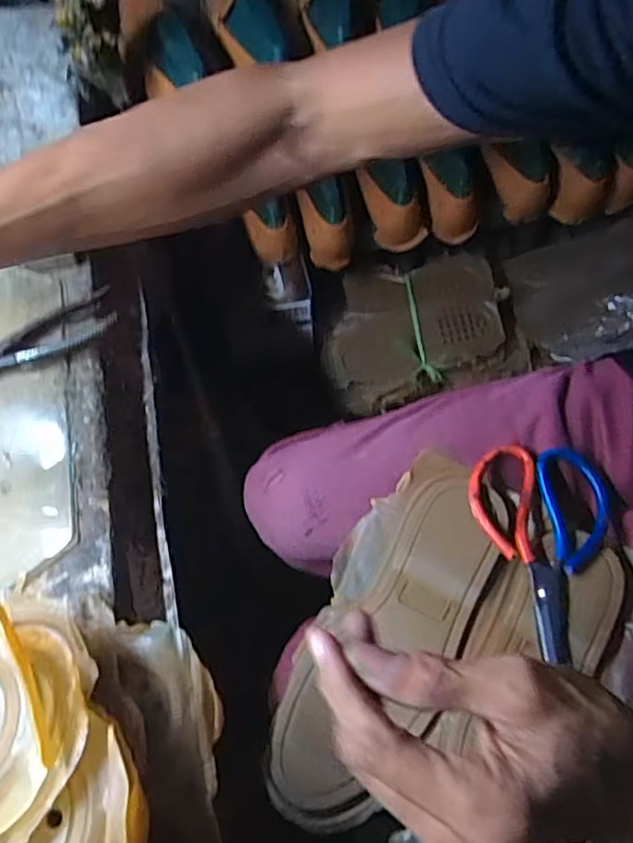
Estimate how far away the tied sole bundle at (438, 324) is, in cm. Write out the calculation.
Edge pixels: (321, 351), (509, 298)
Actual span ≈ 33.7 cm
Span in pixels = √((509 - 321)² + (351 - 298)²) = 195 px
Focal length ≈ 620 px
Depth = focal length · actual span / span in pixels = 620 · 33.7 / 195 = 107.1 cm
